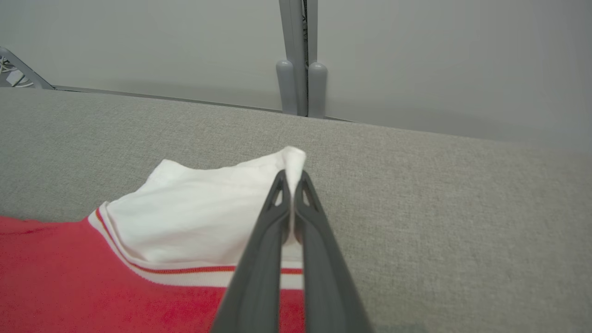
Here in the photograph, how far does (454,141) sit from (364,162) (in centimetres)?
9.8

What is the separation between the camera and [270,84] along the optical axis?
1.756 feet

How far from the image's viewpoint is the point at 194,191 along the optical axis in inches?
5.68

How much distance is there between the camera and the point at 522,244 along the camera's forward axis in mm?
156

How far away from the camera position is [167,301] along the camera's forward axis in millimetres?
140

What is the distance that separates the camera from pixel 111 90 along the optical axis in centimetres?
72.0

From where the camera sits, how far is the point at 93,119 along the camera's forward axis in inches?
10.39

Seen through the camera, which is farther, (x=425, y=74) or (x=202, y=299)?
(x=425, y=74)

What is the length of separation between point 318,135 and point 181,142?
14.1 centimetres

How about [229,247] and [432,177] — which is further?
[432,177]

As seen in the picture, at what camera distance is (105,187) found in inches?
7.99

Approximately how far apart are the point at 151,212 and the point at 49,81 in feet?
3.489

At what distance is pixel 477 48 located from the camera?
1.164 ft

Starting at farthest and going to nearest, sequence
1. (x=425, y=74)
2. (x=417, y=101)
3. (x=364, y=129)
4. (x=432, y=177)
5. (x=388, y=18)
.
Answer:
(x=417, y=101)
(x=425, y=74)
(x=388, y=18)
(x=364, y=129)
(x=432, y=177)

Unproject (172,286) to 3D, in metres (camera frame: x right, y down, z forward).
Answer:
(-0.079, 0.079, 0.144)

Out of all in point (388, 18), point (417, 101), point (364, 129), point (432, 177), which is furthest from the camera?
point (417, 101)

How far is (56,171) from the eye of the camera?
0.716 feet

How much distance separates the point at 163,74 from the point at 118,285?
23.46 inches

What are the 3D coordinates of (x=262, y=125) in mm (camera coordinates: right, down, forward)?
(-35, -42, 243)

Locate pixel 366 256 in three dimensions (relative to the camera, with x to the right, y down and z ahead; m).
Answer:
(0.049, 0.064, 0.158)

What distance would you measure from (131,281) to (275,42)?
43.7 centimetres

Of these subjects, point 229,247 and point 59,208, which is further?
point 59,208
